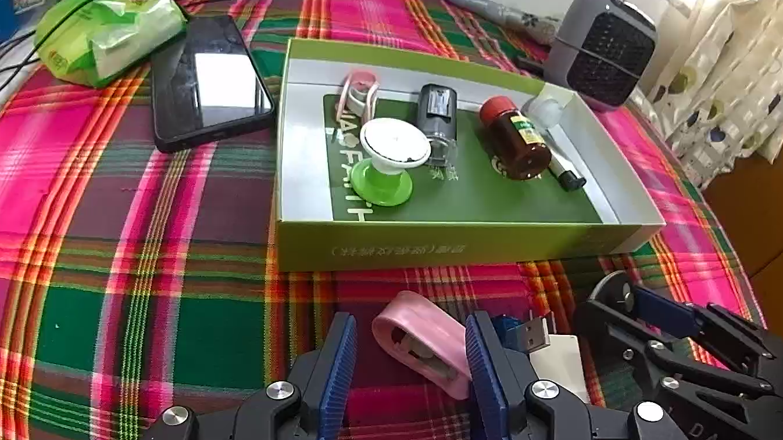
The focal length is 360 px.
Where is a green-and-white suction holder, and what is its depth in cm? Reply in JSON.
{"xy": [397, 147], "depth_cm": 16.0}
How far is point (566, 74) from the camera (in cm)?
32.0
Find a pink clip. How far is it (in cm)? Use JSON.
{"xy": [414, 331], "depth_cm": 12.4}
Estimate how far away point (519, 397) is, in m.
0.074
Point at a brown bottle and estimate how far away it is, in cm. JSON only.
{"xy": [514, 137], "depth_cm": 21.1}
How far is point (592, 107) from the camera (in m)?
0.359
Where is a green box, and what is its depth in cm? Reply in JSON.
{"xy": [456, 202], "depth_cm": 19.7}
